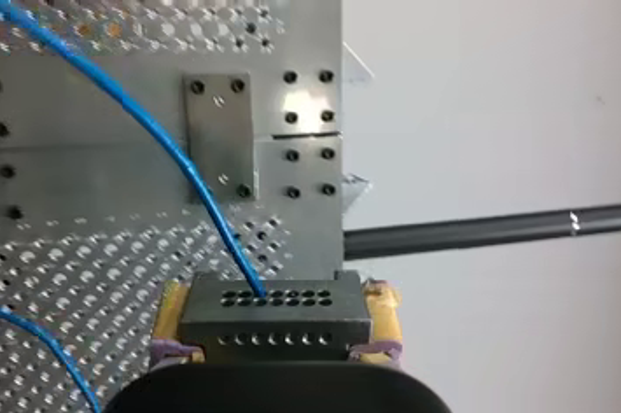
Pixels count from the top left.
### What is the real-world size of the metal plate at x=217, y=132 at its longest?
97 mm.

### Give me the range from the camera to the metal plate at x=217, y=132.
Maybe 402 mm.

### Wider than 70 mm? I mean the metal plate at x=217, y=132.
No.

